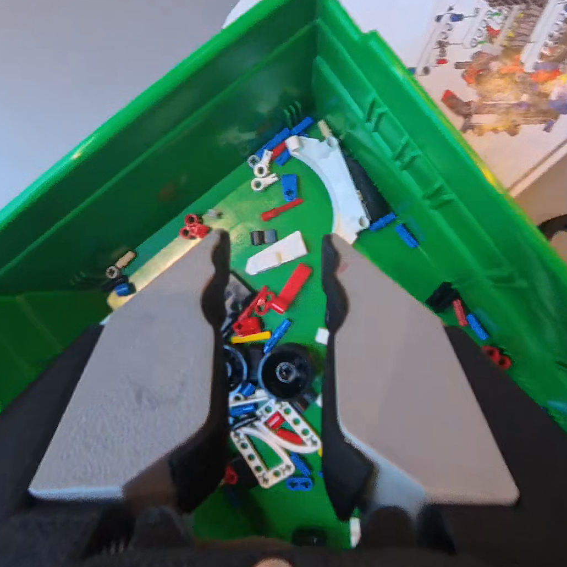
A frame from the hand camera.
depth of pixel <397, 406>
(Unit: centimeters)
7.7cm
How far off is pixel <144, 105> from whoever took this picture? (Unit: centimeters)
17.0cm
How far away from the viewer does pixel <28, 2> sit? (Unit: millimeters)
278mm
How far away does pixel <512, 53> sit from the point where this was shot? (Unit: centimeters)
24.1cm
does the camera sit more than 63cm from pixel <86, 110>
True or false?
False
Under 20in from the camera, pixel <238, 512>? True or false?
True
